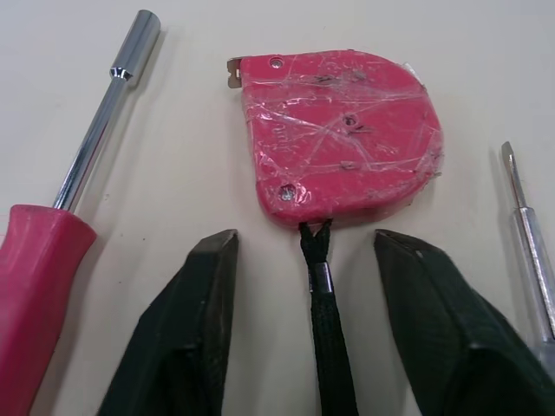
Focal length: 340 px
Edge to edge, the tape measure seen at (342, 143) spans 5.7 cm.
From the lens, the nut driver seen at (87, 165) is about 10.9 cm away.
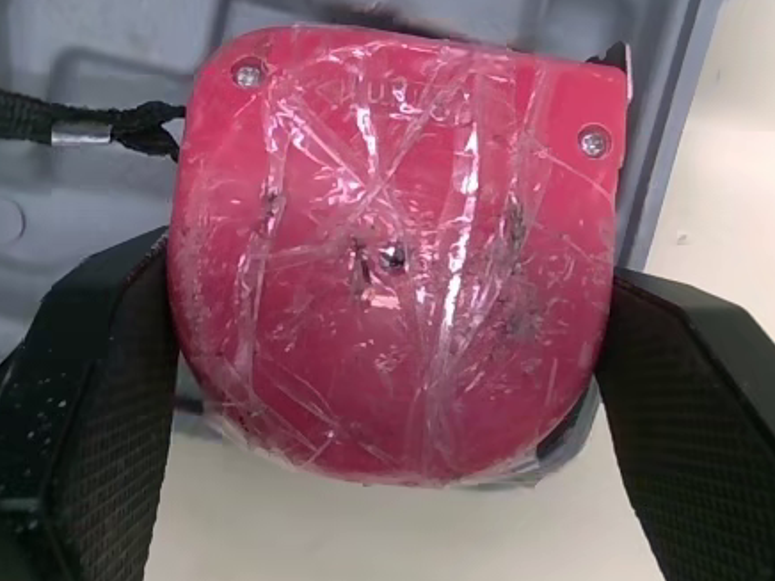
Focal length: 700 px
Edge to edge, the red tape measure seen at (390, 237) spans 5.6 cm.
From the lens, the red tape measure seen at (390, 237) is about 8.3 cm away.
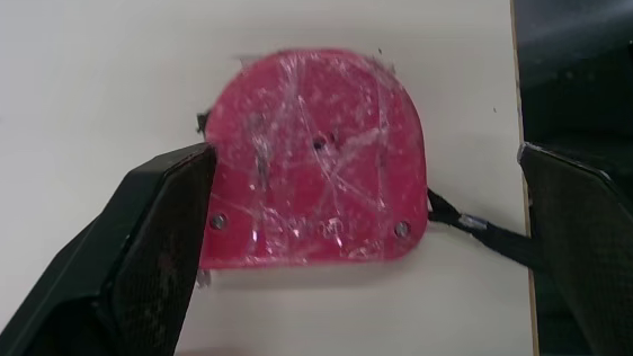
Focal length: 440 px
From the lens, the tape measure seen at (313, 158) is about 10.1 cm away.
